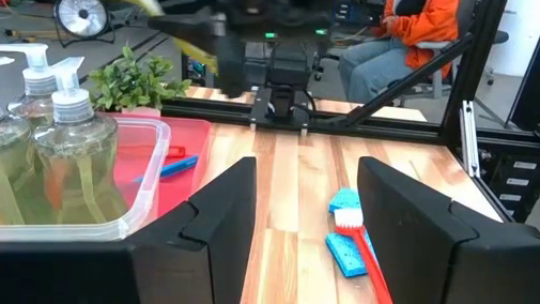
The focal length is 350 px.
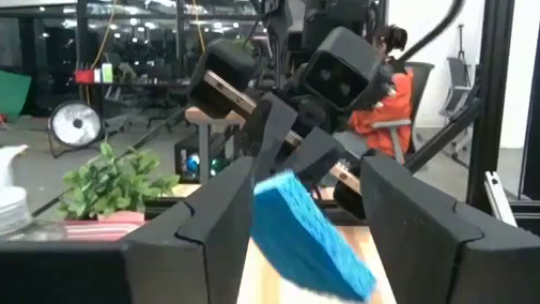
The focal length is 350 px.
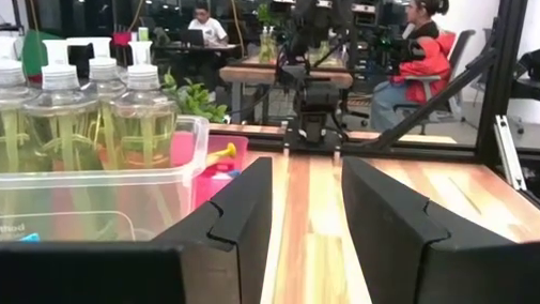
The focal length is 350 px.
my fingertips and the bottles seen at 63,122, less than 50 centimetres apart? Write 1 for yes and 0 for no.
1
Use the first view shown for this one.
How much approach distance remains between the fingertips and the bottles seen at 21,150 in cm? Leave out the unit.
13.5
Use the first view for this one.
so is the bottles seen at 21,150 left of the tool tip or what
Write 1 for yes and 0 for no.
1
